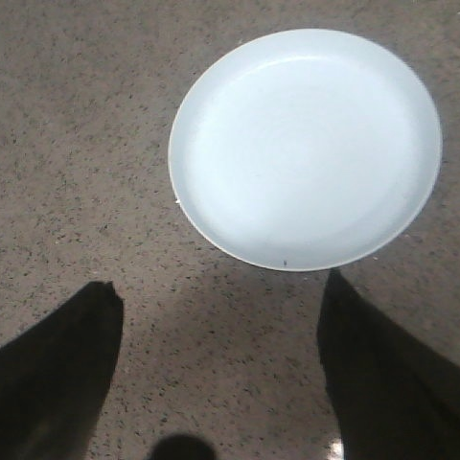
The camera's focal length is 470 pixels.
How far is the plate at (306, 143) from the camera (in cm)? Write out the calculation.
Physical size ≈ 18.4 cm
Edges: (169, 150), (441, 150)
Apparent size = 441 − 169 = 272 px
Depth = focal length × physical size ÷ apparent size = 470 × 18.4 ÷ 272 = 31.8 cm
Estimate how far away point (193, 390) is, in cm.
30.1
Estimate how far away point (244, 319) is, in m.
0.311
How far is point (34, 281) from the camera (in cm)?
34.5
